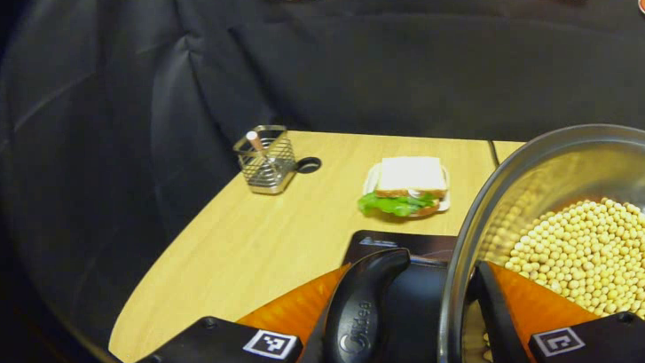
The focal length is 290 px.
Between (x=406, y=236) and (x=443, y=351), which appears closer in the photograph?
(x=443, y=351)

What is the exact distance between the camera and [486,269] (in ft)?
0.380

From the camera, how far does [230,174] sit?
0.849 meters

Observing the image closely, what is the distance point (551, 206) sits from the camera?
0.165 m

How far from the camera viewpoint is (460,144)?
55.2 cm

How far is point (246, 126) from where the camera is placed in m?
0.824

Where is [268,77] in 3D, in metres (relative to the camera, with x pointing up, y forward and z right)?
(0.311, 0.731, -0.165)

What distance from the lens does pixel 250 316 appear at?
0.100 m

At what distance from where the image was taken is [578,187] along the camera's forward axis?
15.6cm

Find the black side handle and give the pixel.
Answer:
(362,332)

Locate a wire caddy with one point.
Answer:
(266, 159)

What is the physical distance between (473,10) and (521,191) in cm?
49.1

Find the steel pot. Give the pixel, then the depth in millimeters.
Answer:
(624, 190), 138 millimeters

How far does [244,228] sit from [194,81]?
1.757 ft

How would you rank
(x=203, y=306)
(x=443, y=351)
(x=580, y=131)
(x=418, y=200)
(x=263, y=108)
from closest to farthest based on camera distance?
1. (x=443, y=351)
2. (x=580, y=131)
3. (x=203, y=306)
4. (x=418, y=200)
5. (x=263, y=108)

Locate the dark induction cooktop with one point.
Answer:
[397, 245]

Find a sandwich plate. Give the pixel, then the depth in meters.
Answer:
(407,185), 0.408 meters

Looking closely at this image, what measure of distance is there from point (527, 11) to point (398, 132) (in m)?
0.456

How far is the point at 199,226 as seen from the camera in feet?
1.504

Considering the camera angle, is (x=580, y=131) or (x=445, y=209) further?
(x=445, y=209)

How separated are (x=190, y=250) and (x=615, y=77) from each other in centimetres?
90.4

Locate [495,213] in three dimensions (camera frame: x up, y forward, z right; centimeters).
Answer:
(-2.4, 13.6, 9.4)
